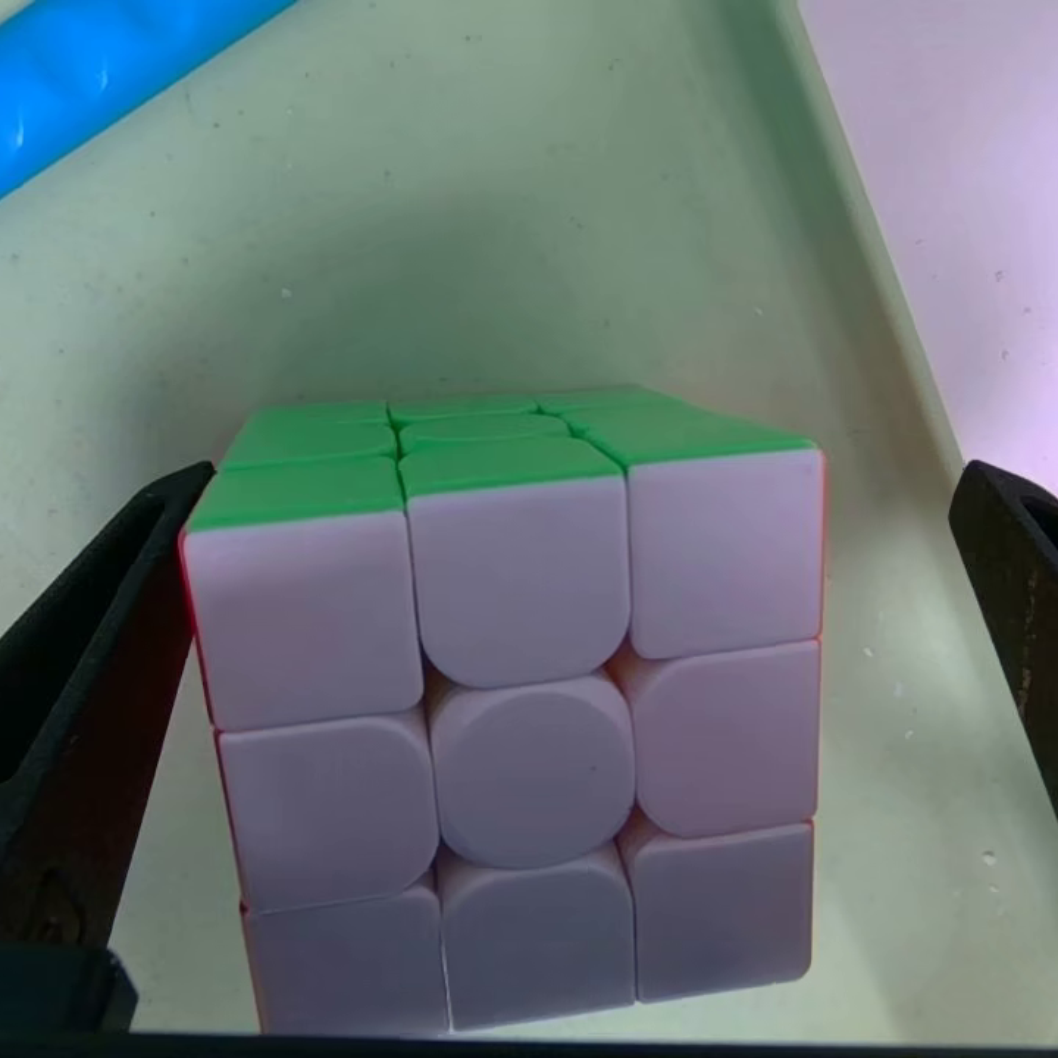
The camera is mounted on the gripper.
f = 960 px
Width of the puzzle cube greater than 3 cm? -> Nope.
